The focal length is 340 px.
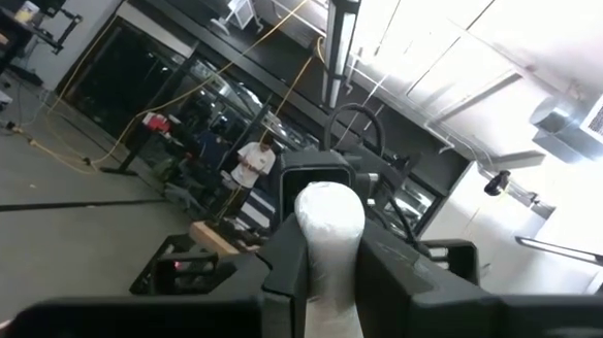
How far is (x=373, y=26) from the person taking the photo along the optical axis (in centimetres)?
352.8

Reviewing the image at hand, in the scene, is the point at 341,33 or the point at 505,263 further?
the point at 505,263

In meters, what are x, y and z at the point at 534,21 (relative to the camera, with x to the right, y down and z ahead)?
(1.601, -1.019, 2.288)

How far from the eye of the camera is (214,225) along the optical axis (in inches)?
78.27

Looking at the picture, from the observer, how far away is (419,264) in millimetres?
70

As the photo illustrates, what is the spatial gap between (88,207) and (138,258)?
0.701 meters

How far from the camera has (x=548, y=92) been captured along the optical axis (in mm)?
2635

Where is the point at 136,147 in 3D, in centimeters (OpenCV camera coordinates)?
(-216.3, -27.9, 436.5)

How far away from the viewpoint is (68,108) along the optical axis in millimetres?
4809

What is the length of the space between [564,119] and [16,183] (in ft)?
13.641

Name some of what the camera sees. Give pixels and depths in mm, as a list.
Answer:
- person (250, 167): 3771 mm

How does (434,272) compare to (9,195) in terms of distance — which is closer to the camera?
(434,272)

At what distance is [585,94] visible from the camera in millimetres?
2479

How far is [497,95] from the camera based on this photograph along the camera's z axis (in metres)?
3.271

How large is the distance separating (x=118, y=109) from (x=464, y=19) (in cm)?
452.4

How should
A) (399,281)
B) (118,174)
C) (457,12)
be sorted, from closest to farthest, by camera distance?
(399,281)
(457,12)
(118,174)

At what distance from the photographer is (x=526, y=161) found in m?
3.851

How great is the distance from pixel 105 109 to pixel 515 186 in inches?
230.43
